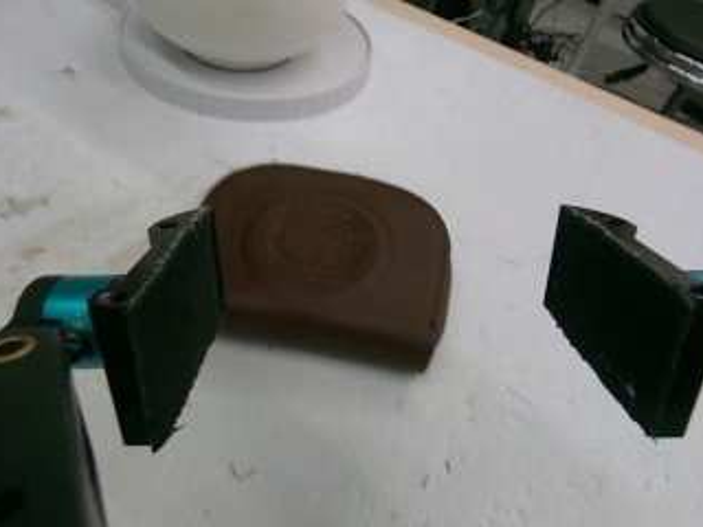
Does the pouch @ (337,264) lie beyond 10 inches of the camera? No
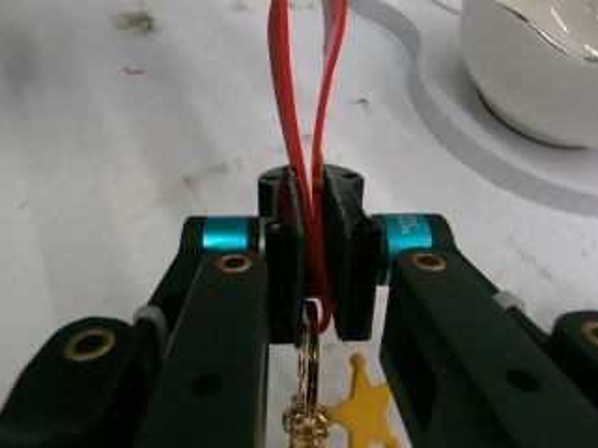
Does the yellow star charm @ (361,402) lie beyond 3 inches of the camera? Yes
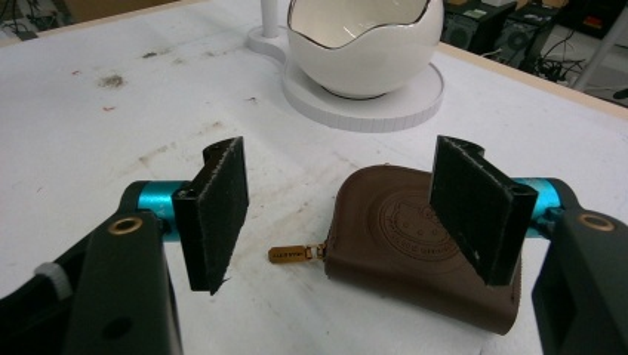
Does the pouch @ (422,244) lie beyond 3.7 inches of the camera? Yes
